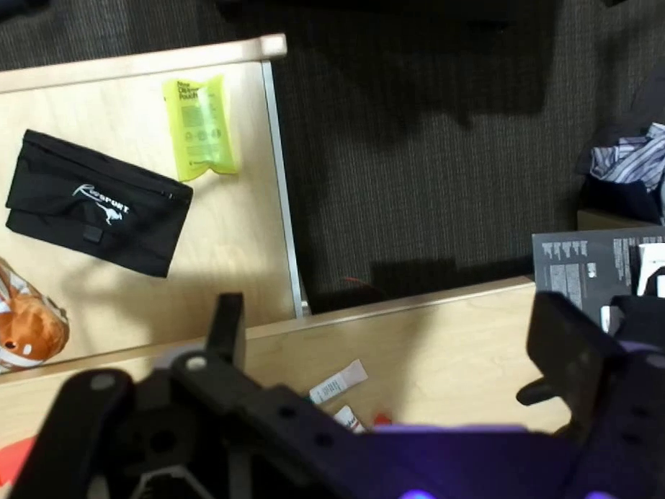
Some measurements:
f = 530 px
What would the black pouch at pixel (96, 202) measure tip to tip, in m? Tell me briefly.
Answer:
0.168 m end to end.
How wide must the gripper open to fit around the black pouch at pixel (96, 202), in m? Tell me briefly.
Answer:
About 0.102 m across.
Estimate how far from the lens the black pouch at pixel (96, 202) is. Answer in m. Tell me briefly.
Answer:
Around 0.527 m.
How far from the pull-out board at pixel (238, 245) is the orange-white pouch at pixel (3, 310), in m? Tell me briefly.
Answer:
approx 0.241 m
